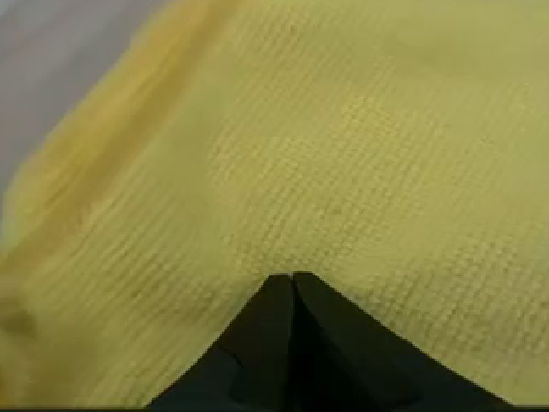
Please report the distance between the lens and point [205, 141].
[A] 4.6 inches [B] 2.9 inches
[A] 4.6 inches
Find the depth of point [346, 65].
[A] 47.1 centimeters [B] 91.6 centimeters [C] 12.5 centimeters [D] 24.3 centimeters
[C] 12.5 centimeters
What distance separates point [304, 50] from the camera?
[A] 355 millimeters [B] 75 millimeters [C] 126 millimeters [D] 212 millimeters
[C] 126 millimeters
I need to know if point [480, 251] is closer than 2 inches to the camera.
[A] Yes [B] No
[B] No
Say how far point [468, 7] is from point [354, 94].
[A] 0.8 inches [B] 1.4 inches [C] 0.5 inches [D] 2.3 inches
[B] 1.4 inches
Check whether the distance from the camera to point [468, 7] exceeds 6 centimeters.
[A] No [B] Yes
[B] Yes
